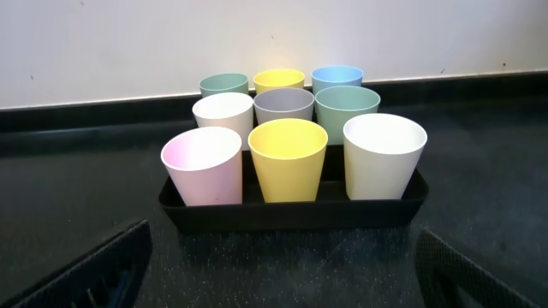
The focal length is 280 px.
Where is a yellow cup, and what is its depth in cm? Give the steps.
Position in the image: (288, 140)
Endpoints: (287, 118), (290, 201)
Span in pixels = √((290 - 287)² + (201 - 118)²) = 83 px
Physical span ≈ 8.7 cm
Depth = focal length · physical span / span in pixels = 280 · 8.7 / 83 = 29.3 cm
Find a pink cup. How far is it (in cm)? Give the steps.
Position in the image: (200, 155)
Endpoints: (200, 129), (203, 205)
Span in pixels = √((203 - 200)² + (205 - 129)²) = 76 px
Physical span ≈ 7.8 cm
Depth = focal length · physical span / span in pixels = 280 · 7.8 / 76 = 28.7 cm
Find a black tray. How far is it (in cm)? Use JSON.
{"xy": [336, 212], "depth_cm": 26.1}
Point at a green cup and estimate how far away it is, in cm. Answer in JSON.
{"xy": [345, 102], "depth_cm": 35.6}
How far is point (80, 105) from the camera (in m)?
0.492
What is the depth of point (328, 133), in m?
0.328
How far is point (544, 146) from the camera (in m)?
0.367
